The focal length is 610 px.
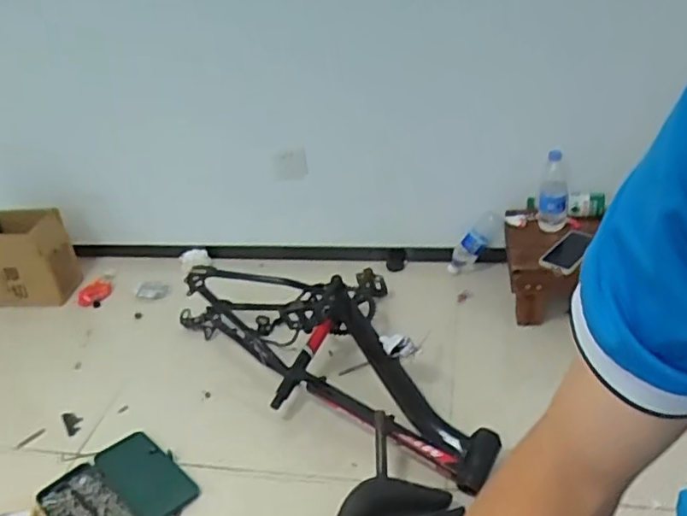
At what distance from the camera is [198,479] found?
1230 mm

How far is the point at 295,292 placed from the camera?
5.112 feet

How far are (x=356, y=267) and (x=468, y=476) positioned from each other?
2.836ft

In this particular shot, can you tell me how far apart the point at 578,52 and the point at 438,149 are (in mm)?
391

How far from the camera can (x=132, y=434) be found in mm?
1324

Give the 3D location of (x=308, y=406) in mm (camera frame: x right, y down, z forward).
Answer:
(-79, 329, 1359)

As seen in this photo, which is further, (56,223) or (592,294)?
(56,223)

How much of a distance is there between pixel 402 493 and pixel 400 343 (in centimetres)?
34.7

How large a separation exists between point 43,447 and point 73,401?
0.125 metres

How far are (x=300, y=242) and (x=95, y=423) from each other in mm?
750

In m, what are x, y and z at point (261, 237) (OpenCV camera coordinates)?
(-0.240, -0.059, 1.799)

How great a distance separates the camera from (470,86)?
1.420m

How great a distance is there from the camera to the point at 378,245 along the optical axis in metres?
1.838

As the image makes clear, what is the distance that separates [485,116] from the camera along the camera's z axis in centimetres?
152.0

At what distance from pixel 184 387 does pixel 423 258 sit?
0.771 m

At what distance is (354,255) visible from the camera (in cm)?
184.7

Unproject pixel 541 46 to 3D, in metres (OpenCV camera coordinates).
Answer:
(0.440, -0.470, 1.363)

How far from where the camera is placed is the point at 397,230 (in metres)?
1.783

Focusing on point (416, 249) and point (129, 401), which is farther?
point (416, 249)

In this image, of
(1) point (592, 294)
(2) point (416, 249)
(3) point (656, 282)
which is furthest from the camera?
(2) point (416, 249)

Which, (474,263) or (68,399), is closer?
(68,399)

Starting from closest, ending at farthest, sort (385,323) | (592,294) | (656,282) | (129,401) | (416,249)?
(656,282) < (592,294) < (129,401) < (385,323) < (416,249)

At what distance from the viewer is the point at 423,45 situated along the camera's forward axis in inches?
47.02
